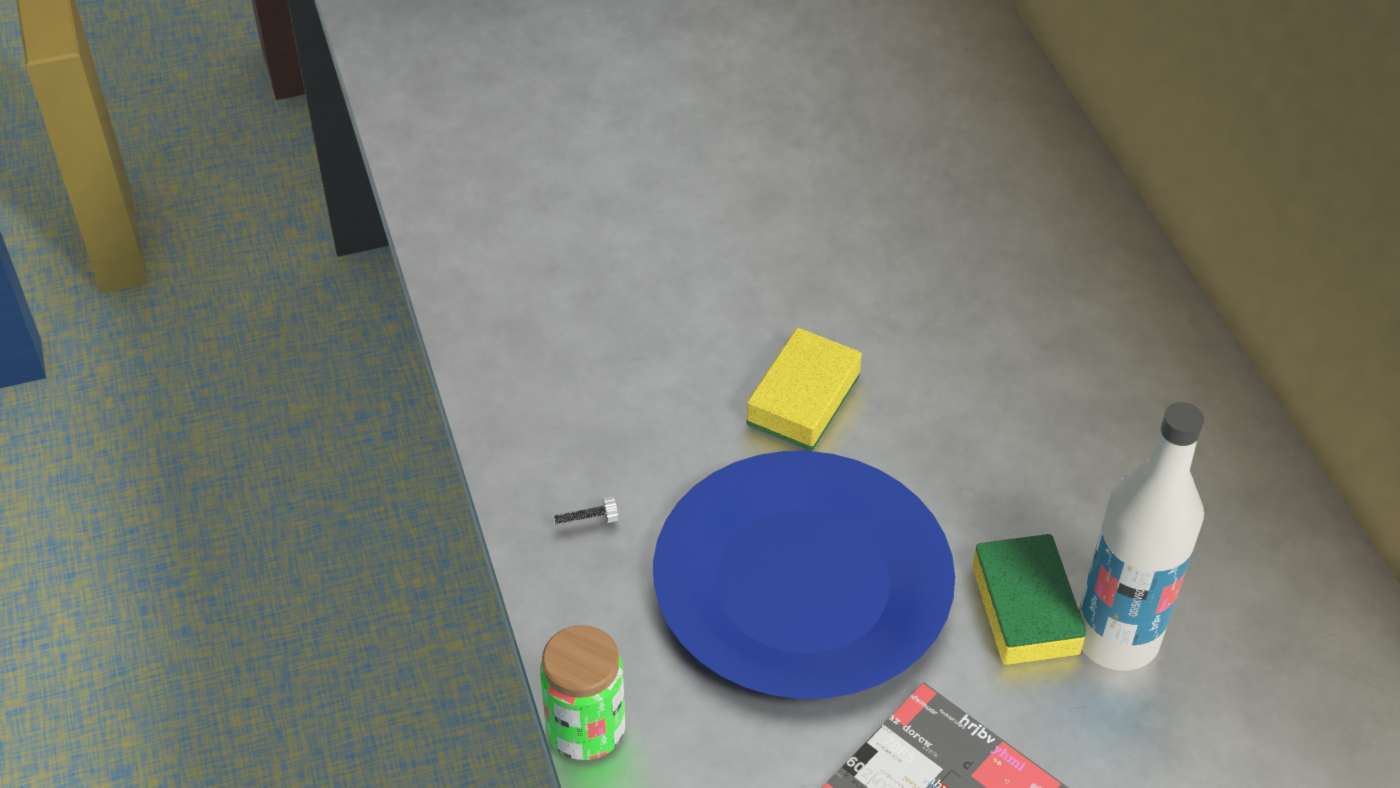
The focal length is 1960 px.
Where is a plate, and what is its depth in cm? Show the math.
Position in the image: (804, 574)
Endpoints: (653, 575), (954, 575)
Size in the image = 954 - 653 = 301 px
Real size ≈ 26.8 cm
Depth = focal length · real size / size in the image = 1960 · 26.8 / 301 = 174.5 cm
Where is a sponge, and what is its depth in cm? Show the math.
Position in the image: (803, 388)
Endpoints: (770, 367), (837, 409)
Size in the image = √((837 - 770)² + (409 - 367)²) = 79 px
Real size ≈ 7.7 cm
Depth = focal length · real size / size in the image = 1960 · 7.7 / 79 = 191.0 cm
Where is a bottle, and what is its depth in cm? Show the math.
Position in the image: (1144, 549)
Endpoints: (1103, 520), (1192, 550)
Size in the image = √((1192 - 1103)² + (550 - 520)²) = 94 px
Real size ≈ 7.3 cm
Depth = focal length · real size / size in the image = 1960 · 7.3 / 94 = 152.2 cm
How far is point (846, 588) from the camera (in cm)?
175.5
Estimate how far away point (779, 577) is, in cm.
176.2
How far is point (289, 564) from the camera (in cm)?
274.6
